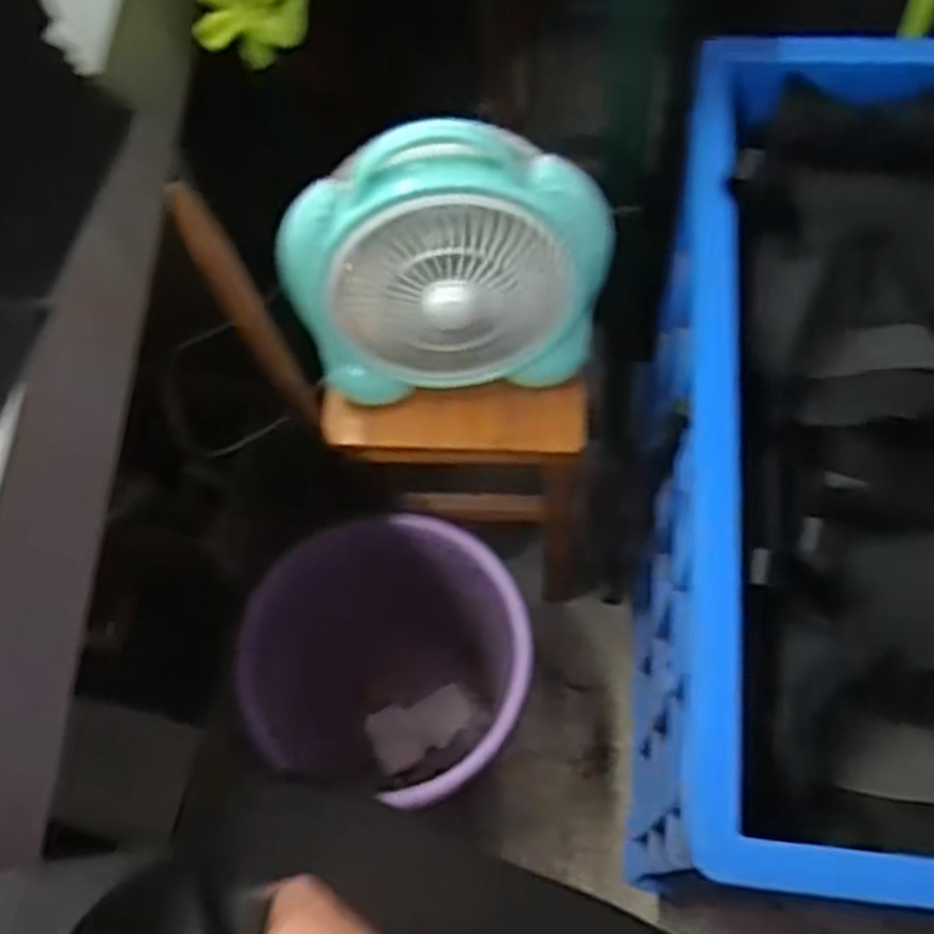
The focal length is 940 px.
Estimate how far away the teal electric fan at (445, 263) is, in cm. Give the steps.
Opposite edges: (275, 261), (611, 261)
Real span ≈ 26.2 cm
Span in the image = 611 - 275 = 336 px
Depth = focal length · real span / span in the image = 940 · 26.2 / 336 = 73.3 cm
